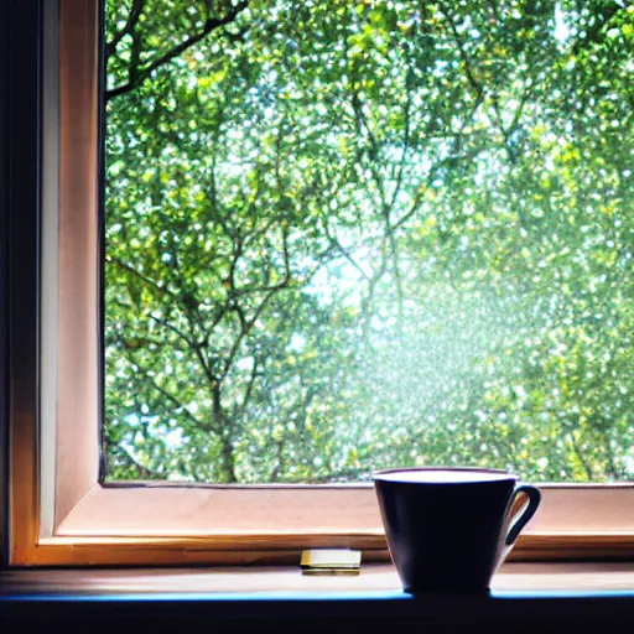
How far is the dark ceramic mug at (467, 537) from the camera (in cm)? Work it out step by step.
Endpoints: (376, 498), (541, 498)
Real span ~ 10.6 cm
Apparent span = 541 - 376 = 165 px
Focal length ~ 1680 px
Distance = focal length * real span / apparent span = 1680 * 10.6 / 165 = 107.9 cm
